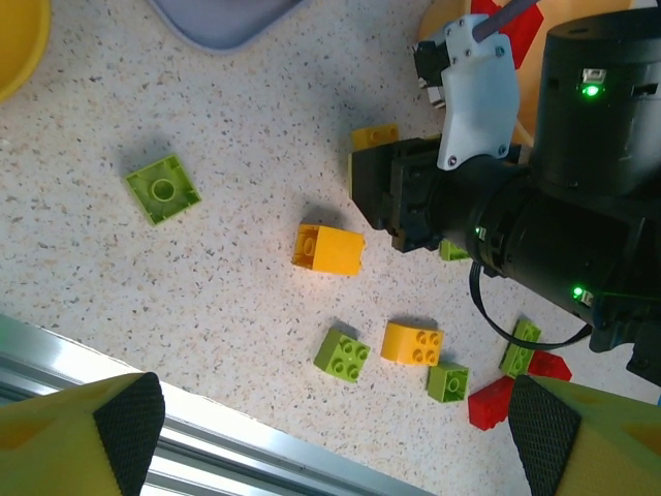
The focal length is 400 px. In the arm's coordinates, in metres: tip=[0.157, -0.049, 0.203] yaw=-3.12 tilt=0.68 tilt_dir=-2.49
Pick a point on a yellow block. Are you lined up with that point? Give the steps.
Yellow block: at (328, 249)
Going straight down, the gripper lands at: (173, 276)
Error right in the picture ~ 0.097 m
Error up in the picture ~ 0.015 m
Picture right, in the arm's axes = (cos(yaw), sin(yaw)) = (cos(-3.12), sin(-3.12)) = (-1.000, -0.022)
Picture up, in the arm's axes = (-sin(yaw), cos(yaw)) = (0.022, -1.000)
Move = error right * picture right + error up * picture up = 0.097 * (-1.000, -0.022) + 0.015 * (0.022, -1.000) = (-0.097, -0.017) m
Target = tip + move = (0.157, -0.049) + (-0.097, -0.017) = (0.060, -0.066) m
Distance to move = sqrt((-0.097)**2 + (-0.017)**2) = 0.098 m
Lined up (within 0.02 m)? 0.098 >= 0.02, so no
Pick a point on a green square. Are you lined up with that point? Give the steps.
Green square: at (161, 188)
Going straight down, the gripper lands at: (173, 276)
Error right in the picture ~ -0.008 m
Error up in the picture ~ 0.055 m
Picture right, in the arm's axes = (cos(yaw), sin(yaw)) = (cos(-3.12), sin(-3.12)) = (-1.000, -0.022)
Picture up, in the arm's axes = (-sin(yaw), cos(yaw)) = (0.022, -1.000)
Move = error right * picture right + error up * picture up = -0.008 * (-1.000, -0.022) + 0.055 * (0.022, -1.000) = (0.009, -0.055) m
Target = tip + move = (0.157, -0.049) + (0.009, -0.055) = (0.166, -0.104) m
Distance to move = sqrt(0.009**2 + (-0.055)**2) = 0.056 m
Lined up (within 0.02 m)? 0.056 >= 0.02, so no
